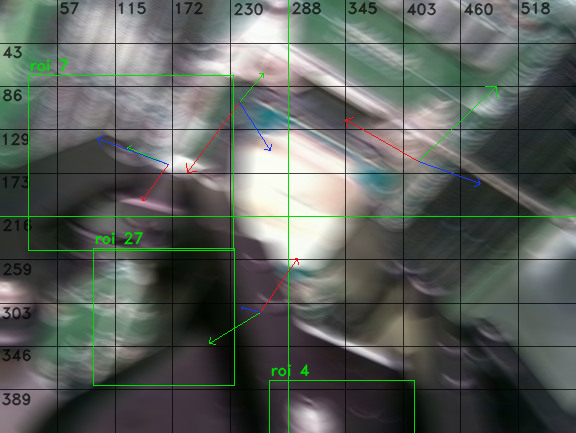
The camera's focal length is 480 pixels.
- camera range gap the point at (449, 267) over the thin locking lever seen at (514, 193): 6.2 cm
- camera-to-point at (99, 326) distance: 19.5 cm
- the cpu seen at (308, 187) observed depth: 14.4 cm
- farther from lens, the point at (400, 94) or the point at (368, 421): the point at (400, 94)
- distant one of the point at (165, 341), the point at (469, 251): the point at (469, 251)
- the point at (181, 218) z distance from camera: 10.5 cm
